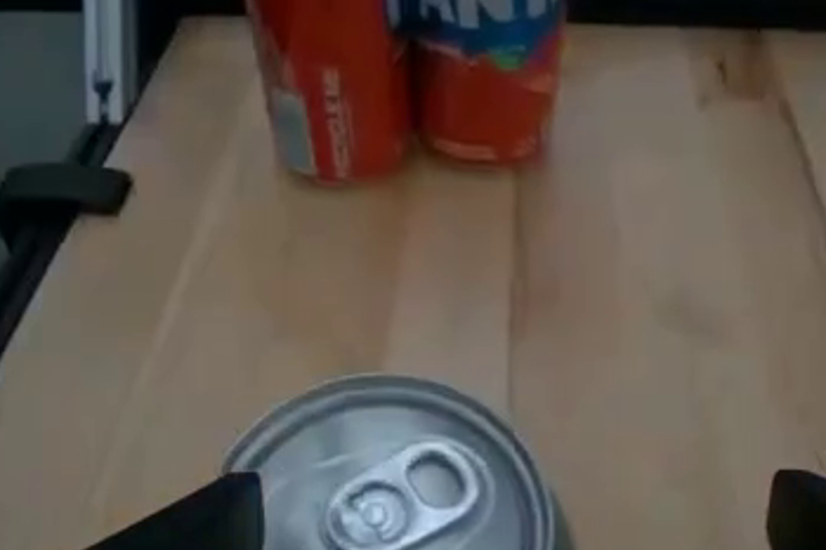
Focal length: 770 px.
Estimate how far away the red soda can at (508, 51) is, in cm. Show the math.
Real span ≈ 6.0 cm
Edges: (418, 51), (560, 51)
Apparent span = 560 - 418 = 142 px
Depth = focal length * real span / apparent span = 770 * 6.0 / 142 = 32.5 cm
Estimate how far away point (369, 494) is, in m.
0.121
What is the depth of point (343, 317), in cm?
31.0
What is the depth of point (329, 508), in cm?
11.9
